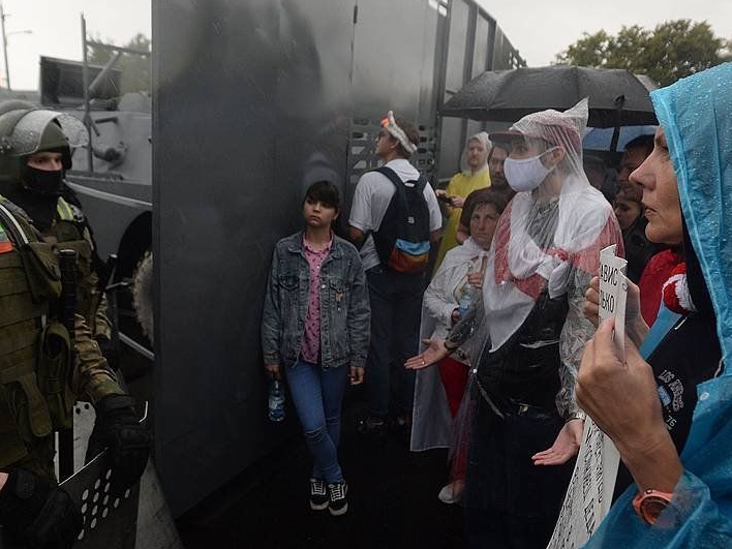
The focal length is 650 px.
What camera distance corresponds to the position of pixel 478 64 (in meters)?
8.99

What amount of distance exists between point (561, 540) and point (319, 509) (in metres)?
2.41

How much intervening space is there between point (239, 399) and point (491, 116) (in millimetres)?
4188

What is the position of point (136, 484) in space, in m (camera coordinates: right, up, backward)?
(-0.55, -0.50, -1.51)

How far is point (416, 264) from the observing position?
183 inches

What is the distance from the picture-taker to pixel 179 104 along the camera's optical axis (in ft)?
9.56

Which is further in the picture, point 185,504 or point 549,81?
point 549,81

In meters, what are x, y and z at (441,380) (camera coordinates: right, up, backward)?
(0.44, -0.63, -3.83)

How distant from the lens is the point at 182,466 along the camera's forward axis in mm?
3333

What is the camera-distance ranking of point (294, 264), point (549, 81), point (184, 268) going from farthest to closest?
1. point (549, 81)
2. point (294, 264)
3. point (184, 268)

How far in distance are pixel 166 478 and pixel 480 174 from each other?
3902 mm

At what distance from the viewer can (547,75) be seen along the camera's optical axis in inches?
221

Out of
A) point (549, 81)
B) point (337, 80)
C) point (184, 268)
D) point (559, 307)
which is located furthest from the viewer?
point (549, 81)

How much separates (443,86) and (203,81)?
4738 mm

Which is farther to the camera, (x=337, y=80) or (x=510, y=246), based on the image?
(x=337, y=80)

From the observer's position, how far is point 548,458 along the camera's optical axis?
2.18 metres

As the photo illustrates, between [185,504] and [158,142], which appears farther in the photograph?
[185,504]

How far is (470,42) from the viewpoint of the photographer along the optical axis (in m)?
8.28

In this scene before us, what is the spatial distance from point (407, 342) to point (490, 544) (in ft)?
7.08

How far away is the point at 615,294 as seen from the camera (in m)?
1.26

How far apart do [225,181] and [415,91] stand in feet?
11.0

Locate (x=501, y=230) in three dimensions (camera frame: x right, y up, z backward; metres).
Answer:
(0.61, 0.20, -3.02)

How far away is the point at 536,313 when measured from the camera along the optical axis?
8.57 ft
